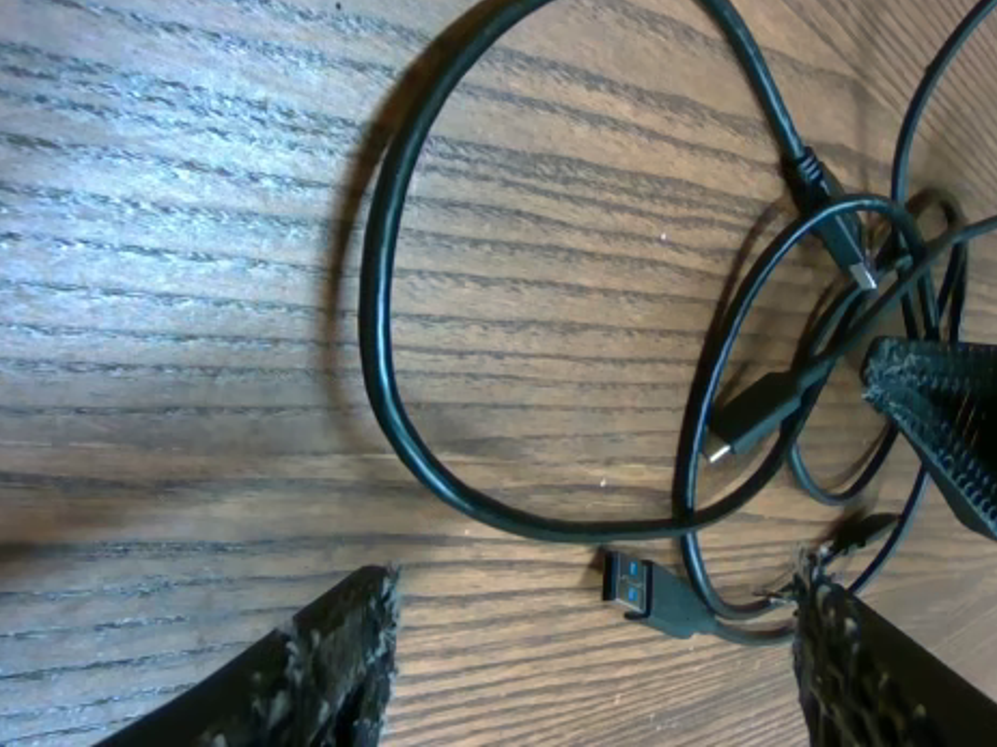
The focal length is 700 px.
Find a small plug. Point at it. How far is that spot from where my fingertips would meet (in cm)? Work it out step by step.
Where the fingertips would meet: pixel (597, 608), depth ≈ 9.5 cm
Small plug: pixel (657, 599), depth ≈ 18.0 cm
Forward = object depth − fingertip depth = 18.0 − 9.5 = 8.5 cm
Right of the fingertips ≈ 1.5 cm
Down from the fingertips ≈ 2.8 cm
Straight-line distance = √(forward² + right² + down²) = √(8.5² + 1.5² + 2.8²) = 9.1 cm
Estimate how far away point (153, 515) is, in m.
0.099
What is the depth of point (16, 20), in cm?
8.0
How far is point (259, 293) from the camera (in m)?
0.103
